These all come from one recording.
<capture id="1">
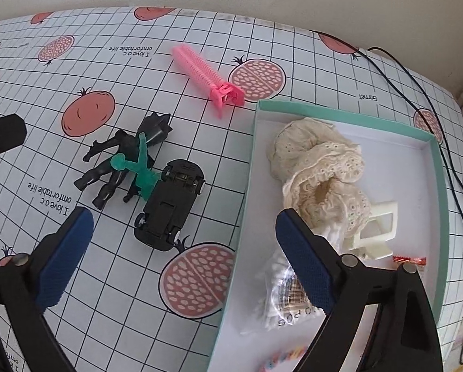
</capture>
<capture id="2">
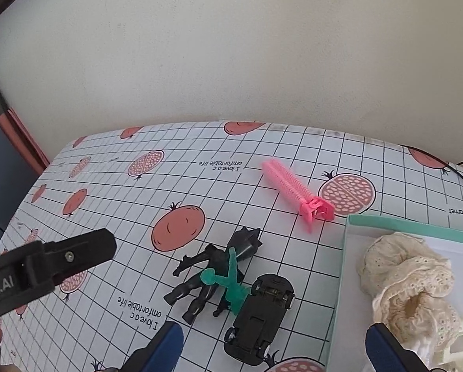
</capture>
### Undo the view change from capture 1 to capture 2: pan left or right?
right

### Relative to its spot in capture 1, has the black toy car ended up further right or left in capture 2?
right

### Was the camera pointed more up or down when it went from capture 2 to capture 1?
down

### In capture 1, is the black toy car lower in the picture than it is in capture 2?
no

